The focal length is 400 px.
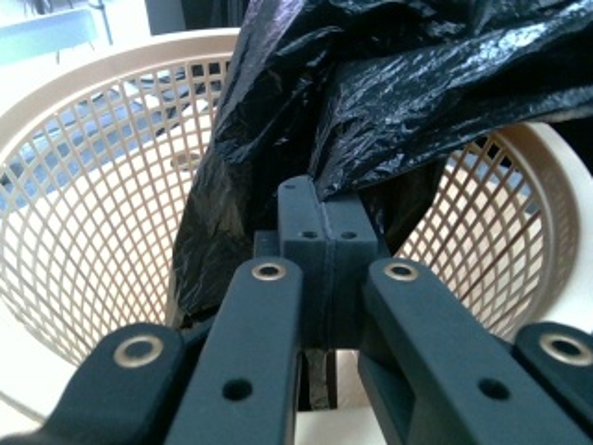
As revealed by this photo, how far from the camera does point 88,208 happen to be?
0.797ft

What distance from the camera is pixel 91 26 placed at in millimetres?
1786

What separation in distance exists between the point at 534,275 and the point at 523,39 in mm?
97

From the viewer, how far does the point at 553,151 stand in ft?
0.612

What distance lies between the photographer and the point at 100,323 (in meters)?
0.245

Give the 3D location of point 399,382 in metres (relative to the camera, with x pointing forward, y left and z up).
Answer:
(0.075, -0.019, -0.030)

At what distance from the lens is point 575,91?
10.5 centimetres

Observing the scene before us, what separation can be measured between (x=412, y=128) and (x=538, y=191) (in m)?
0.115

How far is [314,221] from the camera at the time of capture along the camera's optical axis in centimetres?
9.3

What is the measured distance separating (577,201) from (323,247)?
0.434 ft

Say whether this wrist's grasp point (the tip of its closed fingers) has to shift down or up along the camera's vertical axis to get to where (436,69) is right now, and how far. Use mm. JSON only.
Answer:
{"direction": "up", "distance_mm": 35}

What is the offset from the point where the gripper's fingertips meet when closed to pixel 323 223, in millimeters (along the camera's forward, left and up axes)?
(-13, -4, -5)

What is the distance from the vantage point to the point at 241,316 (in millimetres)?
64

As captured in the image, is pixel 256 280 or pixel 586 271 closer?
pixel 256 280

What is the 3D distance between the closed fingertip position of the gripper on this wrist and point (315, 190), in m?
0.009

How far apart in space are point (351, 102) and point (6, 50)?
6.529 ft

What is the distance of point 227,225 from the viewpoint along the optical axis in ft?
0.530

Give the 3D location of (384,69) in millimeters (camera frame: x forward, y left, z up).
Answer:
(114, -25, 43)

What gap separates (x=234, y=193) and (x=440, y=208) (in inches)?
5.97

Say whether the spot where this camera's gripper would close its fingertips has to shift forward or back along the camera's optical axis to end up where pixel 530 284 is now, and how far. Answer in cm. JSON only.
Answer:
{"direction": "forward", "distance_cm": 5.0}

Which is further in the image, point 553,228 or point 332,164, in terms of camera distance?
point 553,228

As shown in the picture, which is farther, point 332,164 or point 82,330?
point 82,330

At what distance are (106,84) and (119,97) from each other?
13mm

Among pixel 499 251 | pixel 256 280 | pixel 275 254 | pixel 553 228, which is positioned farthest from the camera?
pixel 499 251

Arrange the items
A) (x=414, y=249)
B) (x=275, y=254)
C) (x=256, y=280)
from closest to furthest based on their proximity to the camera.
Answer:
(x=256, y=280)
(x=275, y=254)
(x=414, y=249)

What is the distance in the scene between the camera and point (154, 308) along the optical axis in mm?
315

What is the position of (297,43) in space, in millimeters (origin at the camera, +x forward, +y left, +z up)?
(121, 0, 54)
